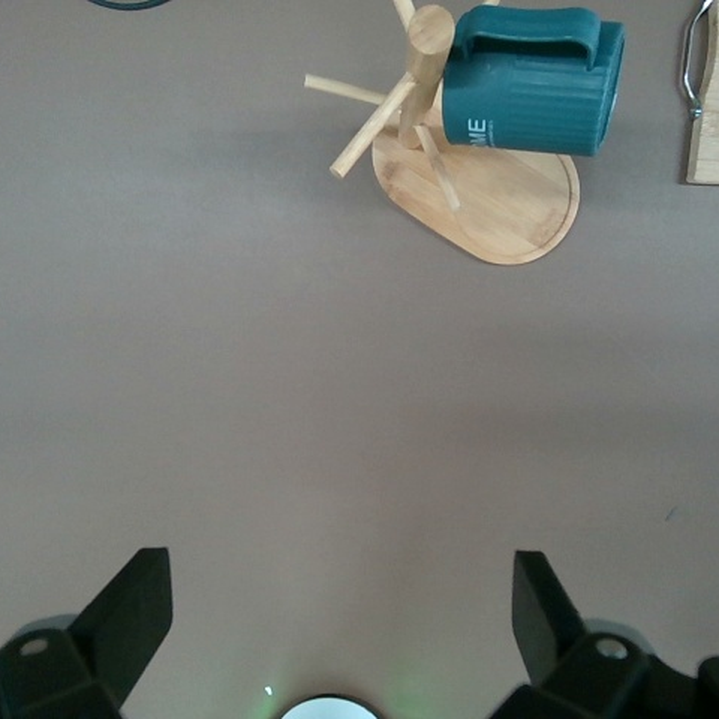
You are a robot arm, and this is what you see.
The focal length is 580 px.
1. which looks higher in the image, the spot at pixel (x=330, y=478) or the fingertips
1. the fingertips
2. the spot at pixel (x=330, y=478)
2
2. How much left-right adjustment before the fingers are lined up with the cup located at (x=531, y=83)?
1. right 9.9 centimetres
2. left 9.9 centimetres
1
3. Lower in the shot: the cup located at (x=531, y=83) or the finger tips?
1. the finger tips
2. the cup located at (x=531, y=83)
1
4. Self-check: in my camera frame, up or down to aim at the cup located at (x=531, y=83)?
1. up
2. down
1
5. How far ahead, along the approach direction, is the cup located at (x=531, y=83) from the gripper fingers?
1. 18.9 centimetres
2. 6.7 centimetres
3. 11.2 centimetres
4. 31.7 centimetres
1
